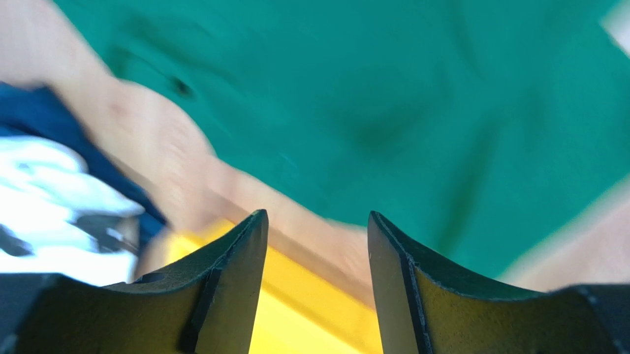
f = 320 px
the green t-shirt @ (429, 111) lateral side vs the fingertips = right
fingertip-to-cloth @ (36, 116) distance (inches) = 14.8
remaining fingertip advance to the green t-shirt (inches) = 3.7
